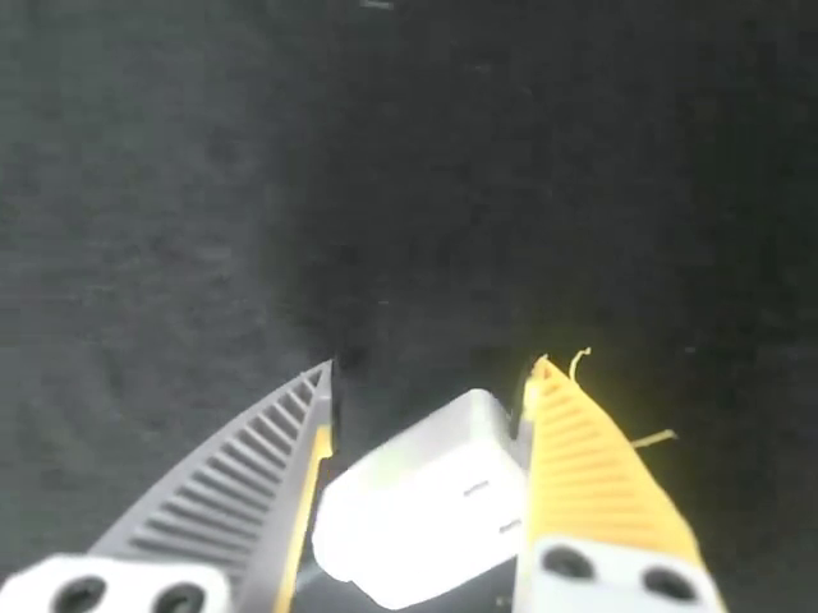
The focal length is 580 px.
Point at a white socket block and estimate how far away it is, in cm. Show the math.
Pixel: (428, 517)
Edge pixels: (384, 444), (467, 580)
Size in pixels = sqrt((467 - 384)^2 + (580 - 444)^2) = 159 px
Actual size: about 3.3 cm
Distance from the camera = focal length * actual size / size in pixels = 580 * 3.3 / 159 = 12.0 cm
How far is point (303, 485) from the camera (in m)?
0.10
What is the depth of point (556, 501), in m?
0.09
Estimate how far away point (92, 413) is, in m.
0.13
